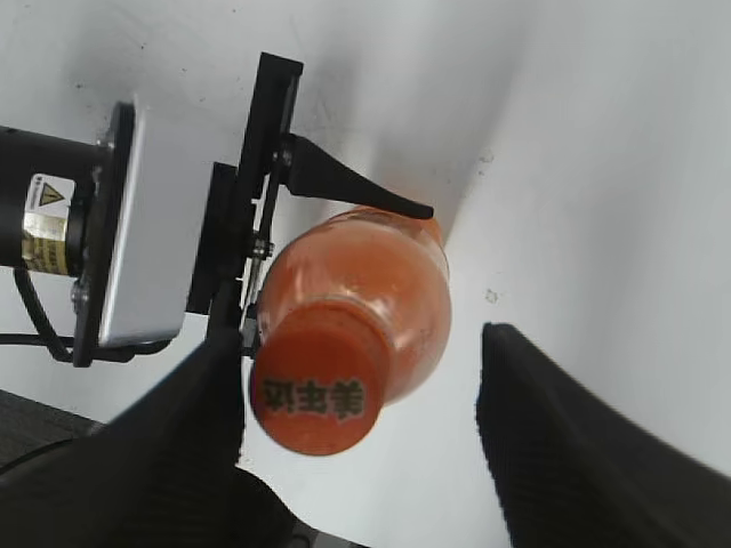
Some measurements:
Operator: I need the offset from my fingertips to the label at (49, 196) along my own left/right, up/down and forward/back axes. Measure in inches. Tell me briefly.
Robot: You'd move 4.6 in to the left, 0.2 in up and 4.2 in forward.
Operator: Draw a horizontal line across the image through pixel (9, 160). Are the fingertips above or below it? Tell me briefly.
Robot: In the image, the fingertips are below pixel (9, 160).
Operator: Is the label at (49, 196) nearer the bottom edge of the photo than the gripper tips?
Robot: No.
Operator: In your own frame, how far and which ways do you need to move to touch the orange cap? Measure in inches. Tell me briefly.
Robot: Move the gripper 0.3 in to the left, 0.1 in up and 0.1 in back.
